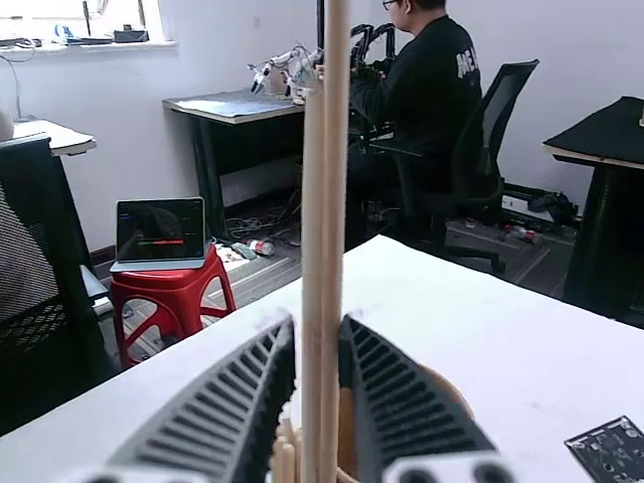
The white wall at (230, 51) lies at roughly 2.21m from the camera.
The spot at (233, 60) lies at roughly 2.23m from the camera.
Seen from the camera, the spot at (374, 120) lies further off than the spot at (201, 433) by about 1.36m.
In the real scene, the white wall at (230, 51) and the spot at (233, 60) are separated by 0.04m, point to point.
